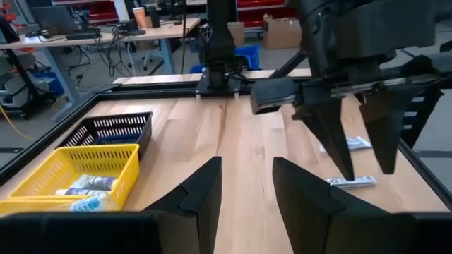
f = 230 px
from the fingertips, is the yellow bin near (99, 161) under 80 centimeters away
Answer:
yes
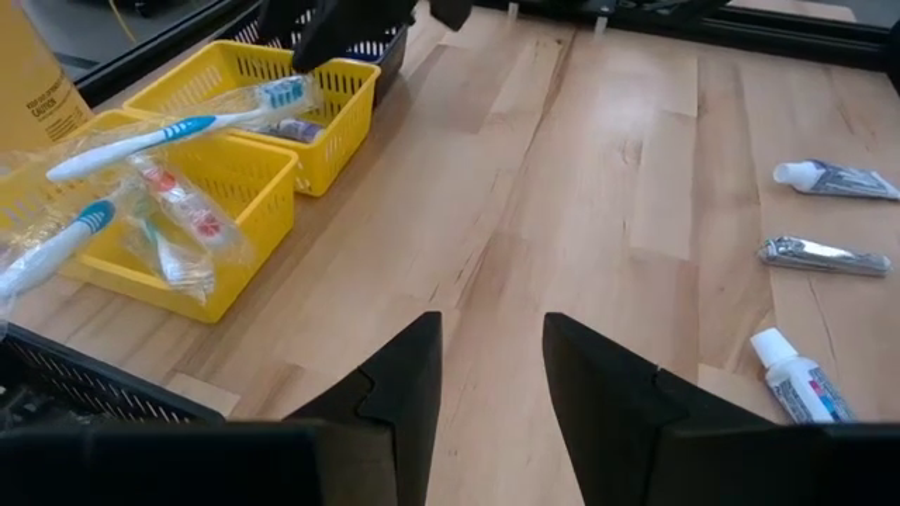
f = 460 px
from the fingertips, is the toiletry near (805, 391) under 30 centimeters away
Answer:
yes
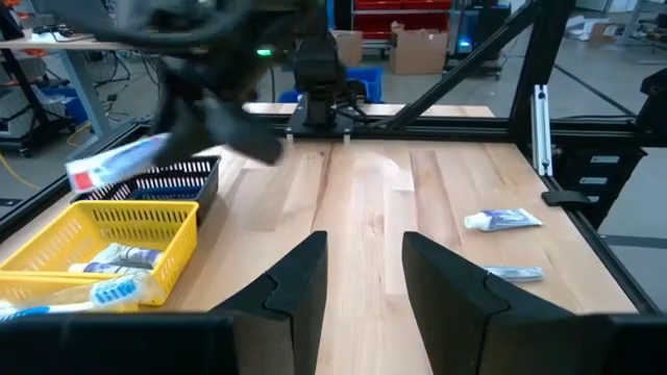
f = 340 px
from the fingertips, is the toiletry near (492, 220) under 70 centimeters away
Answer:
yes
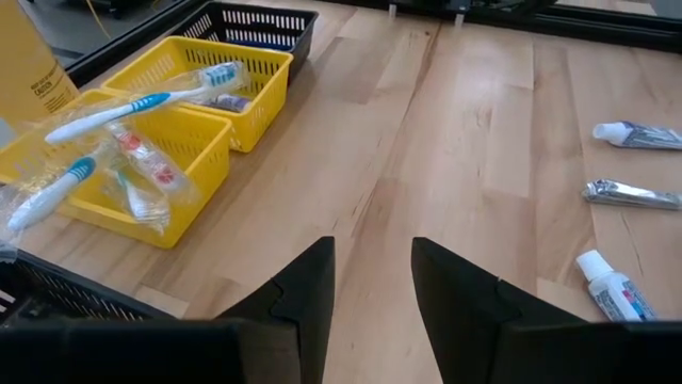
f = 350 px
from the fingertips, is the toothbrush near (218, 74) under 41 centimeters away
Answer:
yes
